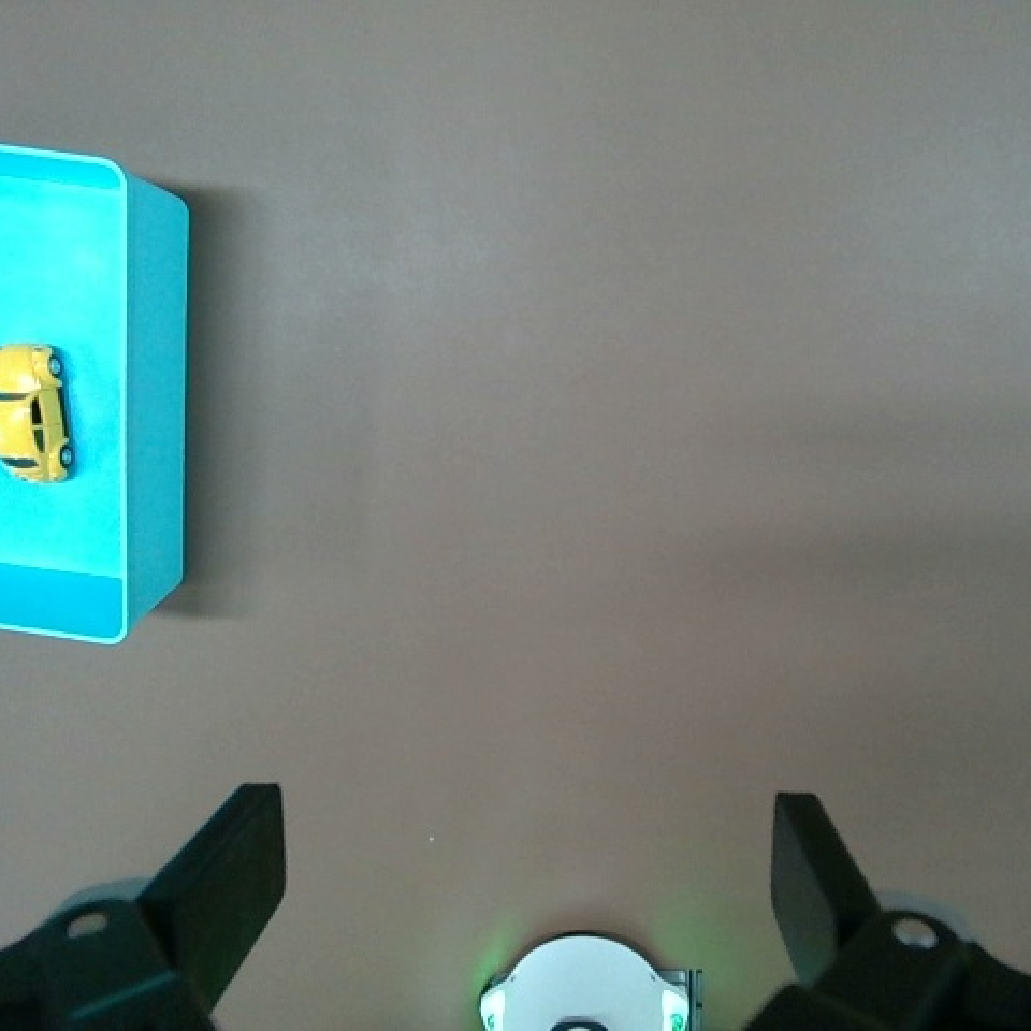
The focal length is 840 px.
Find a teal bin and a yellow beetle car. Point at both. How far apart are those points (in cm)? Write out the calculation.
Teal bin: pixel (20, 245), depth: about 61.6 cm
Yellow beetle car: pixel (24, 407), depth: about 60.5 cm
Difference across the image: about 12.2 cm
Depth difference = 61.6 - 60.5 = 1.1 cm
Total distance = sqrt(difference across the image^2 + depth difference^2) = sqrt(12.2^2 + 1.1^2) = 12.2 cm
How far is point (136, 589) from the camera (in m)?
0.592
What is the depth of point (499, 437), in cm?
64.1
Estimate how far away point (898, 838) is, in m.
0.714
